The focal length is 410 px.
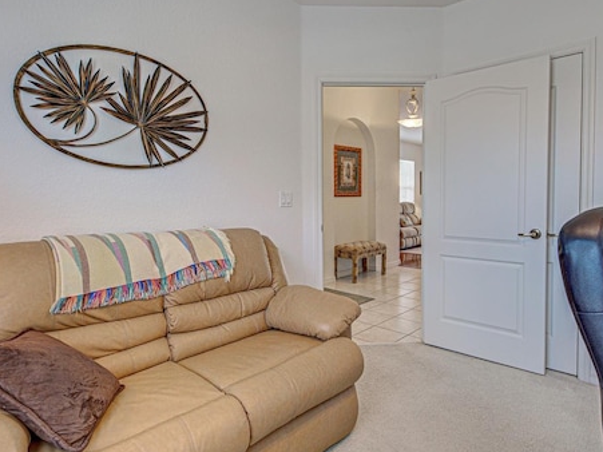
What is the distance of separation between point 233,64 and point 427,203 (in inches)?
69.9

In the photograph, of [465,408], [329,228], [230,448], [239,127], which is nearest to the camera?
[230,448]

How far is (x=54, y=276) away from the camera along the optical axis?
1.66 meters

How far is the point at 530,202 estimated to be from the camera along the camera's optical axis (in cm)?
267

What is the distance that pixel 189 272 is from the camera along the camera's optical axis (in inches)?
80.4

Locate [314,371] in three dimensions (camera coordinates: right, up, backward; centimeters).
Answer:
(6, -62, -171)

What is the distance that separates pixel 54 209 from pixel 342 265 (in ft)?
15.2

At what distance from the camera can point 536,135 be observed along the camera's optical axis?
2.65m

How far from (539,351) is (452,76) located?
203 cm

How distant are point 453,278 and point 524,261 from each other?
20.9 inches

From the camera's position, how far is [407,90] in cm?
646

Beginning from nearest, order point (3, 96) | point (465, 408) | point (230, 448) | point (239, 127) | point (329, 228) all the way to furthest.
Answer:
point (230, 448) < point (3, 96) < point (465, 408) < point (239, 127) < point (329, 228)

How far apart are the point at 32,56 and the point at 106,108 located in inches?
14.4

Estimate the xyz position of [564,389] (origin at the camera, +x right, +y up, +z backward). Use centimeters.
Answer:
(163, -102, -245)

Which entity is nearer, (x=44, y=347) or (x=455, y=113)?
(x=44, y=347)

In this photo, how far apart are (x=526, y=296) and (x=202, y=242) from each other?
2151 millimetres

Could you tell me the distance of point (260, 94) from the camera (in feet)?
9.66

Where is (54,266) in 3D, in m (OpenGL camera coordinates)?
(-1.02, -0.17, -1.68)

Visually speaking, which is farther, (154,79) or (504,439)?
(154,79)

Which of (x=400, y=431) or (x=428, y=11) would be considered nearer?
(x=400, y=431)

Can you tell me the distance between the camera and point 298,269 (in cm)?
324

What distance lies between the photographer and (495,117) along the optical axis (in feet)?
9.33

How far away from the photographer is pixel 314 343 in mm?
1975
